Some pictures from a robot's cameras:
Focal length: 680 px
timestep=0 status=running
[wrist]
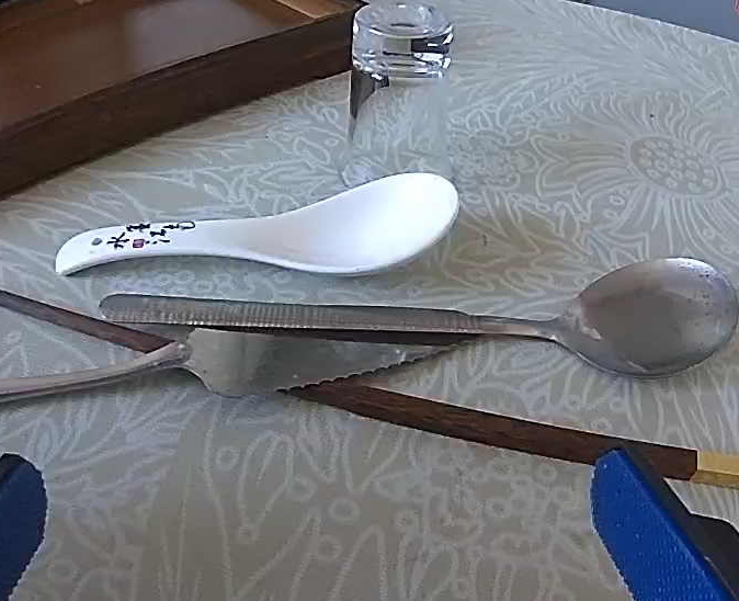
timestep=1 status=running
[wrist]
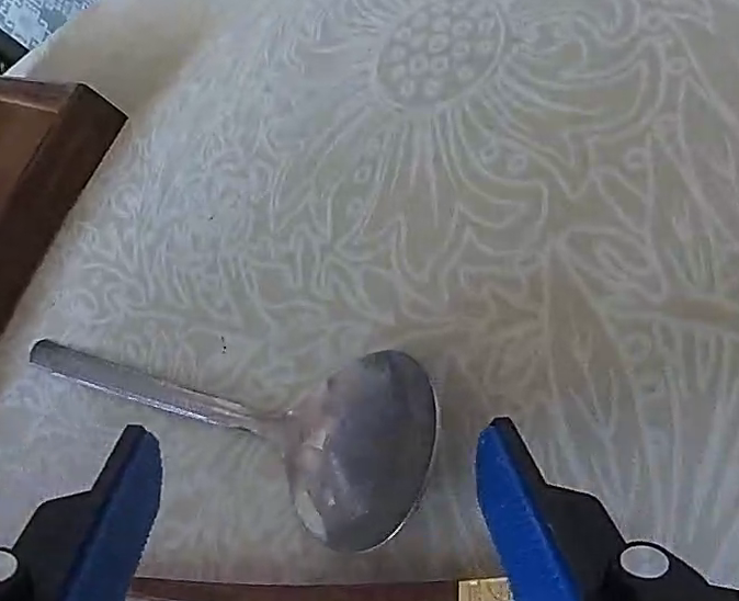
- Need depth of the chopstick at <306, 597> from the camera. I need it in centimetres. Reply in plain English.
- Estimated at 15cm.
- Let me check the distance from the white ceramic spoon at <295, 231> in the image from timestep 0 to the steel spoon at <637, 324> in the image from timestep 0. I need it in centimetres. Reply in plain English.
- It comes to 11cm.
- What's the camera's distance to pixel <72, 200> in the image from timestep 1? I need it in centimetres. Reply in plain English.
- Close to 28cm.
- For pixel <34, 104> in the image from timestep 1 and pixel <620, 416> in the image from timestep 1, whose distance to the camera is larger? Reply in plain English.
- It would be pixel <34, 104> in the image from timestep 1.
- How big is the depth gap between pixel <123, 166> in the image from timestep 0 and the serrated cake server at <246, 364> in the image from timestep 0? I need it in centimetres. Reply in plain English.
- My estimate is 8cm.
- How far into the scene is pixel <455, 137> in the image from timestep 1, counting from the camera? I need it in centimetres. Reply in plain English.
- I'd estimate 18cm.
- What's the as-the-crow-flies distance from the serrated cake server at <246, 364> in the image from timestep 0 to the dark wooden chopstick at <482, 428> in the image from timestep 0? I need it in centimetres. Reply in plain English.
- That's roughly 7cm.
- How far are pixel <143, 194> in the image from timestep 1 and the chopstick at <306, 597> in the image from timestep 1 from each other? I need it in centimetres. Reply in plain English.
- Roughly 17cm in a straight line.
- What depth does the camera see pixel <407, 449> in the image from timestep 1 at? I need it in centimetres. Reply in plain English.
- That's 13cm.
